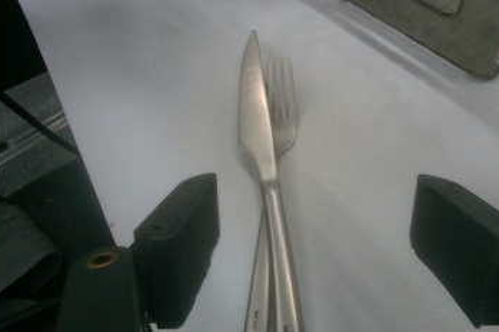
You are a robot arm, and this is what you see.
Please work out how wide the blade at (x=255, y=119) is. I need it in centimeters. It measures about 1.7 centimeters.
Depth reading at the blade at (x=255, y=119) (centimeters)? That's 19.2 centimeters.
